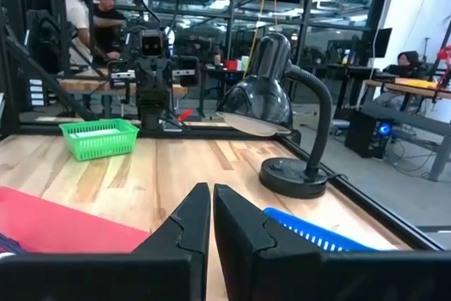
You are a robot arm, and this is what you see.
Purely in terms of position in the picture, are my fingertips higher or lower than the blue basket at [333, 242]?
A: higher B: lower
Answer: A
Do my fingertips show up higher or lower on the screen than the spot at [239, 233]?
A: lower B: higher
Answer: B
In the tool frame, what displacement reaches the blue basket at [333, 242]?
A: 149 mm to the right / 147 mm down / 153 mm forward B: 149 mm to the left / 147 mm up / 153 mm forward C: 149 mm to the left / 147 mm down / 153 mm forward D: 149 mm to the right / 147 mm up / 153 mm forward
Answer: A
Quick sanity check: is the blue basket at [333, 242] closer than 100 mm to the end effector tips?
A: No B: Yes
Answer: A
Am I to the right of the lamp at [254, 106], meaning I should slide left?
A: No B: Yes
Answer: A
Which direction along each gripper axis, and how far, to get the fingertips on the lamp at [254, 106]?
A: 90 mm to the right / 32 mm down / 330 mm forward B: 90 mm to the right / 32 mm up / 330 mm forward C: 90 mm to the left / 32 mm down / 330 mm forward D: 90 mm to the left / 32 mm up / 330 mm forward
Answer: A
